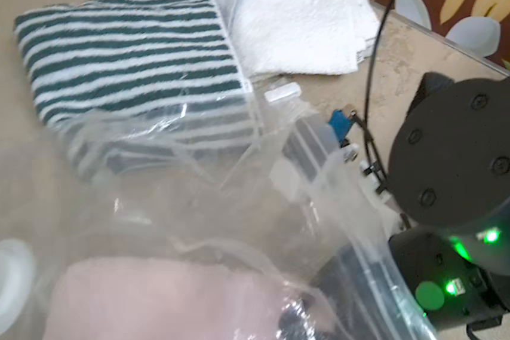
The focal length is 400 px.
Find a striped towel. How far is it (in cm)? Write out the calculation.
Position in the image: (141, 88)
Edge pixels: (34, 105), (234, 52)
Size in the image = sqrt((234 - 34)**2 + (105 - 52)**2) = 207 px
Physical size ~ 19.0 cm
Depth = focal length * physical size / size in the image = 400 * 19.0 / 207 = 36.7 cm
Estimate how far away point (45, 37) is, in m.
0.388
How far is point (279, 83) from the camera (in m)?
0.449
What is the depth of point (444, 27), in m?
0.608
